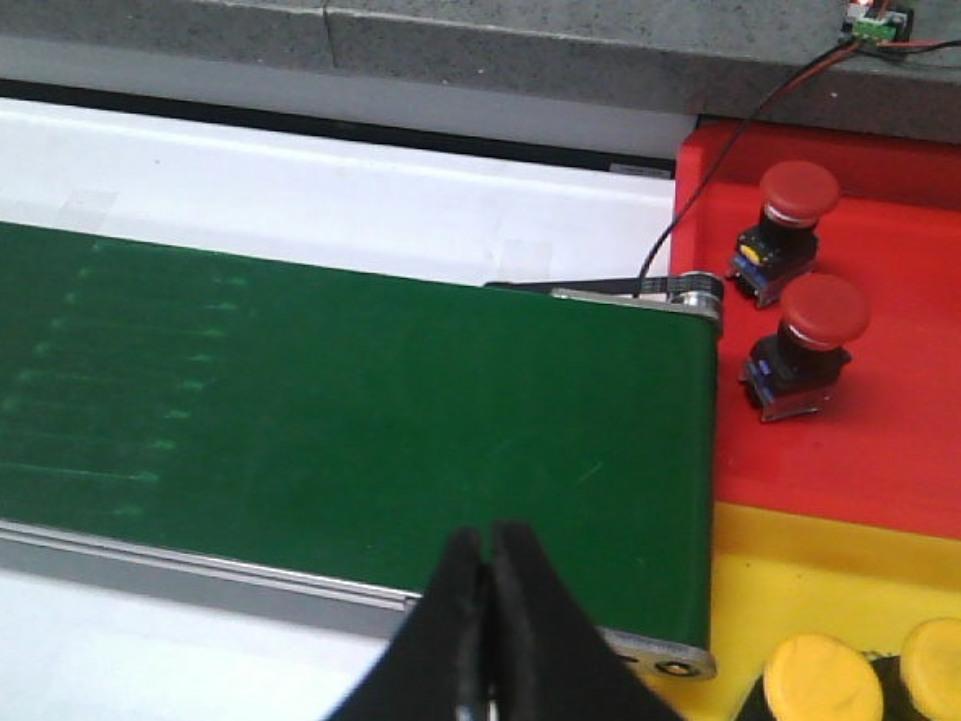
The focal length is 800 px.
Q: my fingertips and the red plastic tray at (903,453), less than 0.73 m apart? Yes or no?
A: yes
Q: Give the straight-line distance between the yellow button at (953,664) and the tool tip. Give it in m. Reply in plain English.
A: 0.232 m from the fingertips.
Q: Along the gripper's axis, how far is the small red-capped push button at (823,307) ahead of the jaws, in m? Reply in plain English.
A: Still 0.247 m.
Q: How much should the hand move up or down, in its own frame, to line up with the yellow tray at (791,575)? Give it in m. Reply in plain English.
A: Move 0.145 m down.
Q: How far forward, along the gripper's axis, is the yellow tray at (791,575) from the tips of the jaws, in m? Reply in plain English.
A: Around 0.214 m to go.
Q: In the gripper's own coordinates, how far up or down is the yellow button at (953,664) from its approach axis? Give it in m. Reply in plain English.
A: Move 0.118 m down.
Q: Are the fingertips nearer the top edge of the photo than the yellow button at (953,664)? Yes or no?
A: Yes.
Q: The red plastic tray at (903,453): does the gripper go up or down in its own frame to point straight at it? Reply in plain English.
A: Move the gripper down.
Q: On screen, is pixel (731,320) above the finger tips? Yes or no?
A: Yes.
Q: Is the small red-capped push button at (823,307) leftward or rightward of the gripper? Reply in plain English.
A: Right for the small red-capped push button at (823,307).
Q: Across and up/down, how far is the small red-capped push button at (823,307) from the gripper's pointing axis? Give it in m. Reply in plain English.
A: Move 0.147 m right and 0.028 m down.
